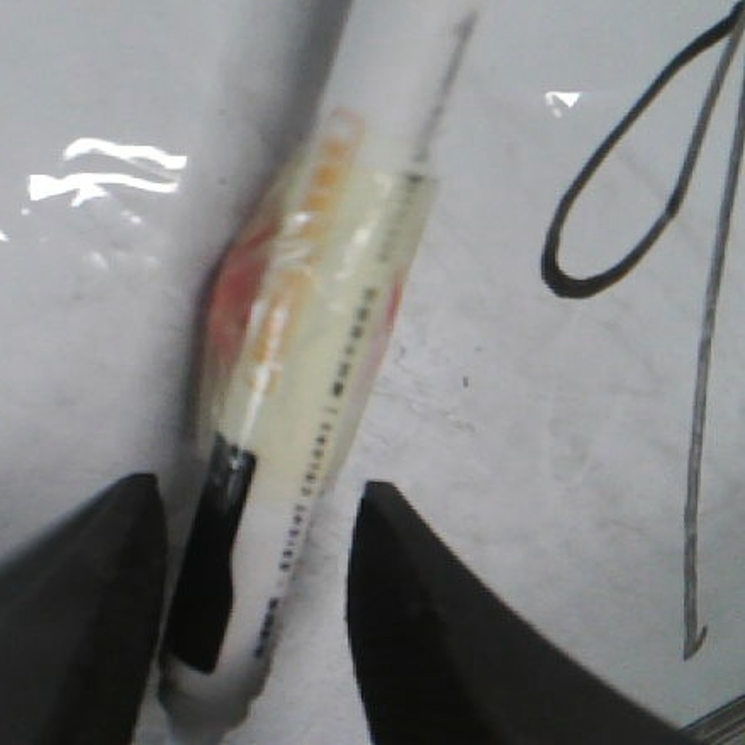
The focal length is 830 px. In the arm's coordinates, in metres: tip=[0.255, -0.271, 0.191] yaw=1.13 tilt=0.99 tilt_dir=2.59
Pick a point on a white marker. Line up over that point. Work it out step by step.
White marker: pixel (306, 408)
Where the gripper would land: (254, 541)
Error right in the image: about 0.002 m
Error up in the image: about 0.010 m
Image right, in the arm's axes = (cos(yaw), sin(yaw)) = (cos(1.13), sin(1.13)) = (0.427, 0.904)
Image up, in the arm's axes = (-sin(yaw), cos(yaw)) = (-0.904, 0.427)
Move = error right * image right + error up * image up = 0.002 * (0.427, 0.904) + 0.010 * (-0.904, 0.427) = (-0.008, 0.006) m
Goal = tip + move = (0.255, -0.271) + (-0.008, 0.006) = (0.247, -0.265) m
Distance to move = sqrt((-0.008)^2 + 0.006^2) = 0.010 m
Lined up before moving (within 0.02 m)? 0.010 < 0.02, so yes
